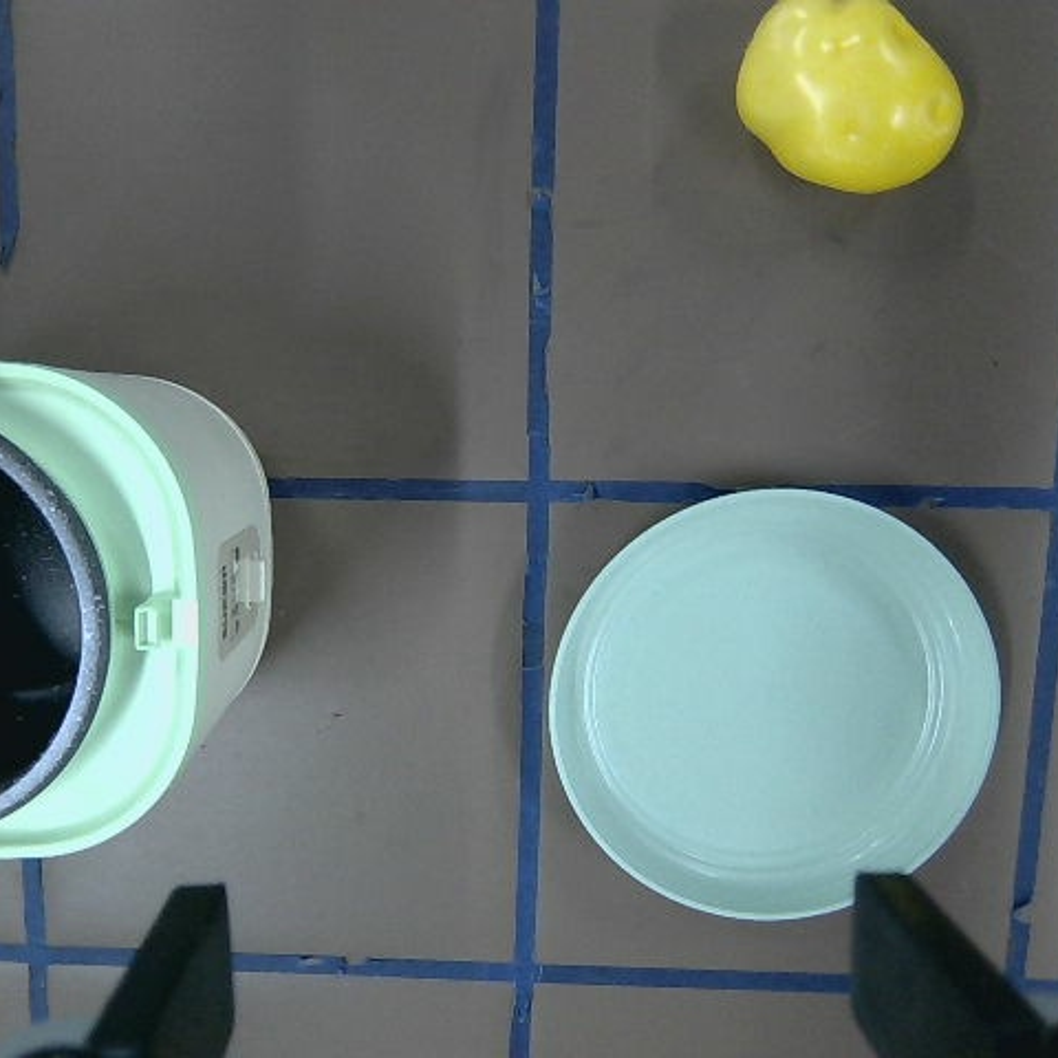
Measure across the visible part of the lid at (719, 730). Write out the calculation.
Physical size ≈ 20.2 cm
Edge pixels: (573, 806), (973, 600)
Size in pixels = √((973 - 573)² + (806 - 600)²) = 450 px
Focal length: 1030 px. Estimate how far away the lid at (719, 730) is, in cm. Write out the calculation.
Depth = focal length × physical size / size in pixels = 1030 × 20.2 / 450 = 46.2 cm
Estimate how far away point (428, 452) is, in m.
0.476
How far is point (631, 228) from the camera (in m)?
0.459
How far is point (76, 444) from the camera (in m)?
0.303
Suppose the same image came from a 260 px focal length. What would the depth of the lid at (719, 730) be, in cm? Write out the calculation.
Depth = focal length × physical size / size in pixels = 260 × 20.2 / 450 = 11.7 cm
